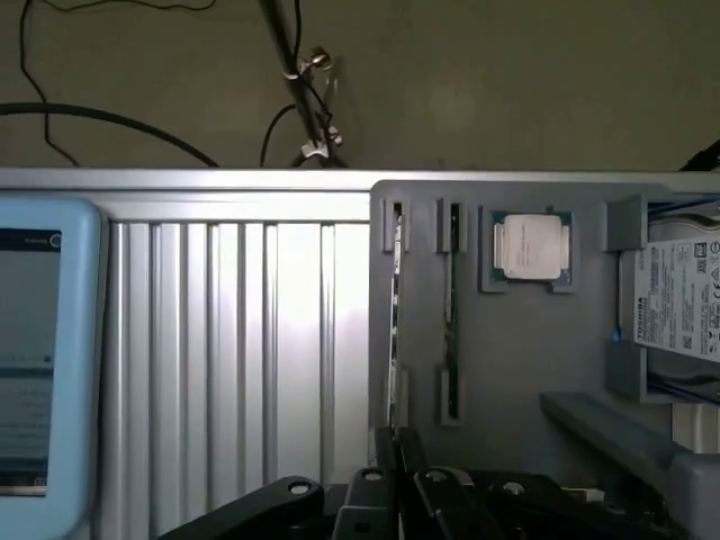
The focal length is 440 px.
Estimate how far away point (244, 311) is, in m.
0.306
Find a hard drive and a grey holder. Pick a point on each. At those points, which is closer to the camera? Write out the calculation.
Hard drive: at (682, 303), depth ≈ 23.7 cm
Grey holder: at (506, 361), depth ≈ 29.9 cm
Compare the depths: 23.7 < 29.9
Closer to the camera: hard drive
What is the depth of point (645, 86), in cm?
119.7
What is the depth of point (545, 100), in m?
1.190
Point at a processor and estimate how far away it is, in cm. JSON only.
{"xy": [530, 245], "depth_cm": 28.6}
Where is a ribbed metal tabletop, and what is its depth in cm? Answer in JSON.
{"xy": [237, 336], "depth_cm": 30.6}
